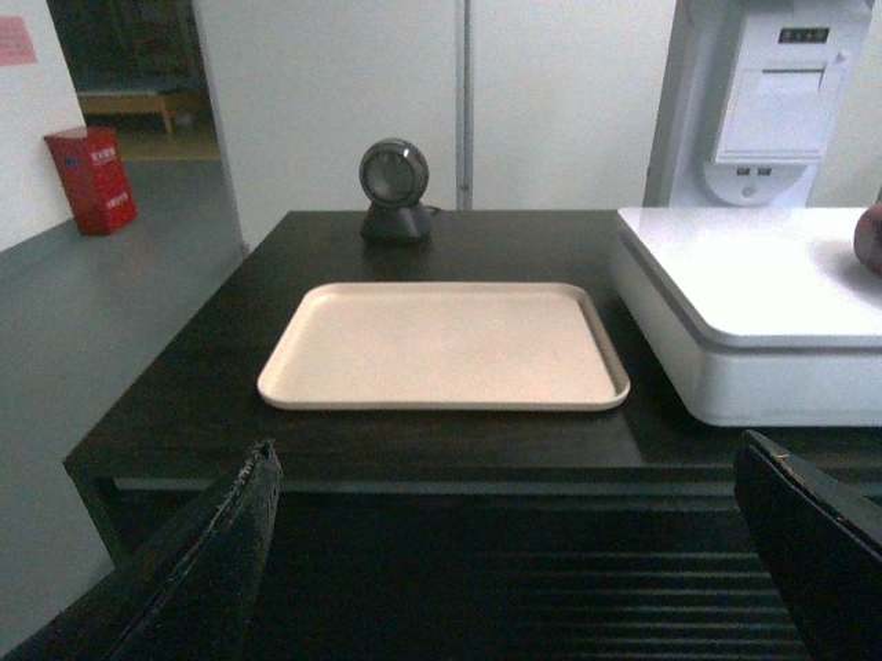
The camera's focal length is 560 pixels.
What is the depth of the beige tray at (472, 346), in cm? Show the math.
True size ≈ 30.2 cm
Edge pixels: (277, 345), (612, 347)
Size in the image = sqrt((612 - 277)^2 + (347 - 345)^2) = 335 px
Depth = focal length * true size / size in the image = 560 * 30.2 / 335 = 50.5 cm
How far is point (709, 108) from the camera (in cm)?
60.1
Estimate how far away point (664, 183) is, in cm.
67.7
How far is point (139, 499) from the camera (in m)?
0.406
